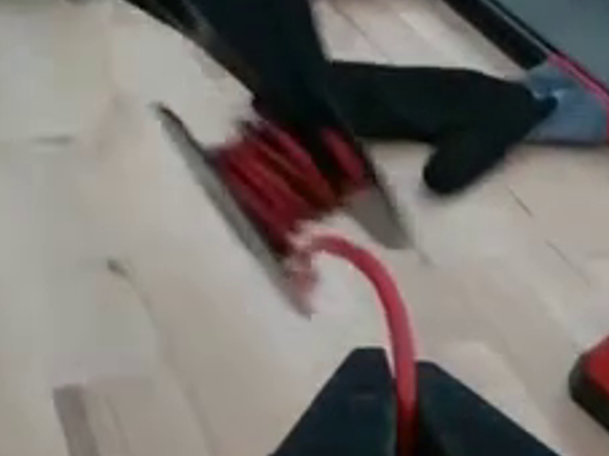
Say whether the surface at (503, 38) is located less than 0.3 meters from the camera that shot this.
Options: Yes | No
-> No
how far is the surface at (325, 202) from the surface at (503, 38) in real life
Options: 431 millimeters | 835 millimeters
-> 431 millimeters
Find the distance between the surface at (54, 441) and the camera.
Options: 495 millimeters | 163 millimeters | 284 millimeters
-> 284 millimeters
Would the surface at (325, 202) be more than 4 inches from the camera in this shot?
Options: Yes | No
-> Yes
